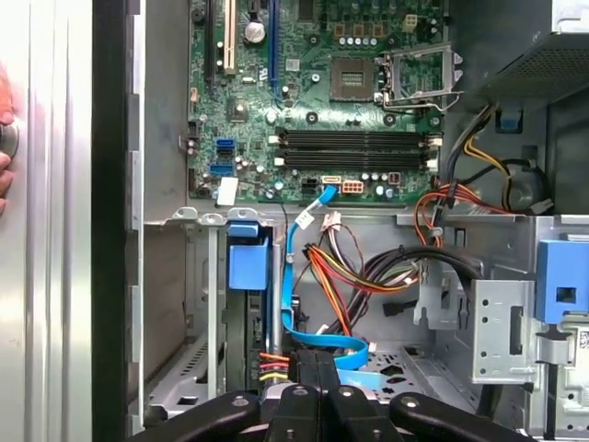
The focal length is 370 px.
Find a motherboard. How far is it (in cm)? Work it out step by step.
Position in the image: (314, 94)
Edge pixels: (189, 102), (442, 102)
Size in the image = 442 − 189 = 253 px
Actual size ≈ 24.2 cm
Depth = focal length × actual size / size in the image = 370 × 24.2 / 253 = 35.4 cm
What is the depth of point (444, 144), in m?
0.36
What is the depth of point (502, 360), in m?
0.21
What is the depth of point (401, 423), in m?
0.10
